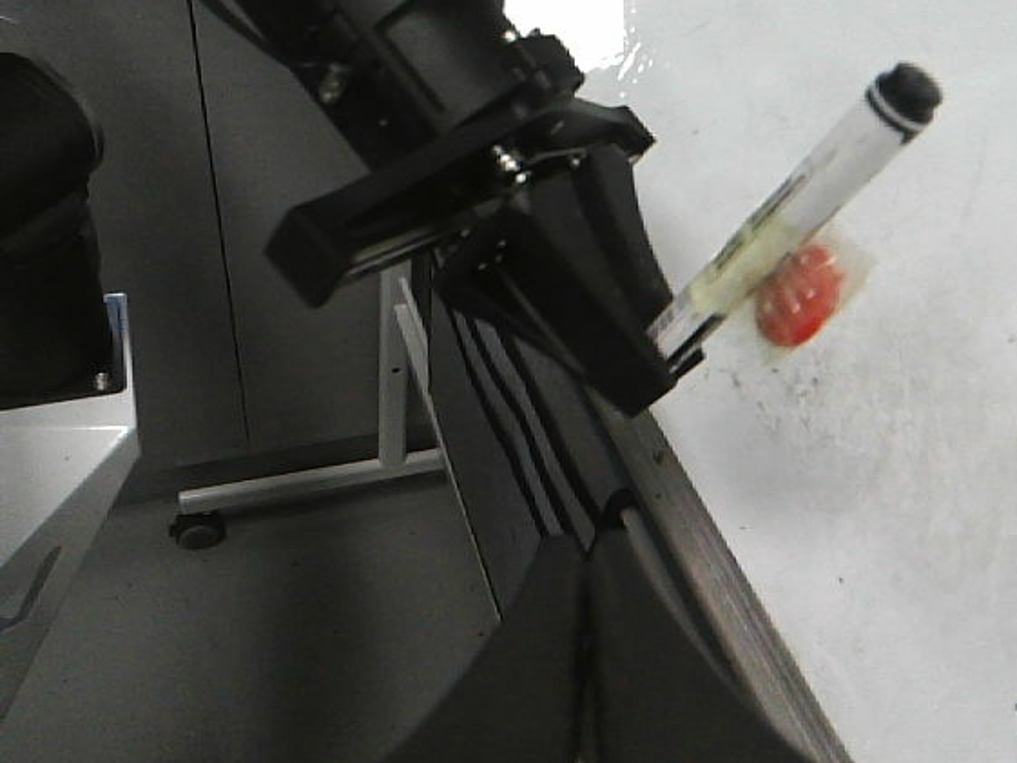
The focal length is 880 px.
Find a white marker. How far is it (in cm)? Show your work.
Location: (798, 194)
Edges: (656, 347), (929, 74)
Apparent span = √((929 - 656)² + (347 - 74)²) = 386 px
Physical span ≈ 10.0 cm
Distance = focal length · physical span / apparent span = 880 · 10.0 / 386 = 22.8 cm
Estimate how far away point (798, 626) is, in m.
0.30
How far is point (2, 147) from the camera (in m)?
0.39
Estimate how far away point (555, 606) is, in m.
0.09
